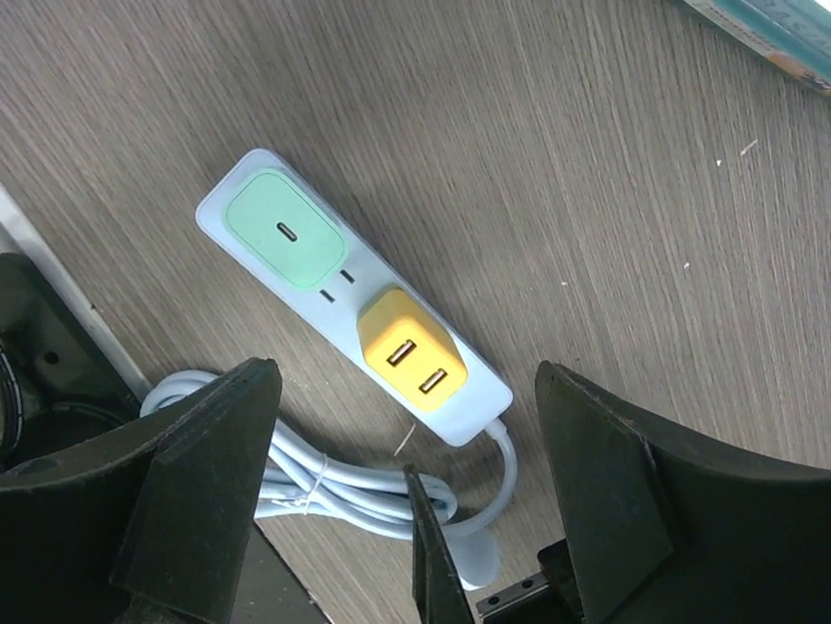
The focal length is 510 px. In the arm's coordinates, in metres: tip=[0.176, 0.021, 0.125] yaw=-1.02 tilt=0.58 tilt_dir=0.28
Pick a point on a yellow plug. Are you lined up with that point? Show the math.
Yellow plug: at (405, 345)
Where the gripper would land: (384, 325)
Offset right in the image ~ 0.007 m
Offset up in the image ~ -0.008 m
Image right, in the arm's axes = (cos(yaw), sin(yaw)) = (cos(-1.02), sin(-1.02)) = (0.523, -0.852)
Image up, in the arm's axes = (-sin(yaw), cos(yaw)) = (0.852, 0.523)
Move = offset right * image right + offset up * image up = 0.007 * (0.523, -0.852) + (-0.008) * (0.852, 0.523) = (-0.003, -0.010) m
Goal = tip + move = (0.176, 0.021) + (-0.003, -0.010) = (0.173, 0.011) m
Length of the move = sqrt((-0.003)**2 + (-0.010)**2) = 0.010 m
Lined up (within 0.02 m)? 0.010 < 0.02, so yes
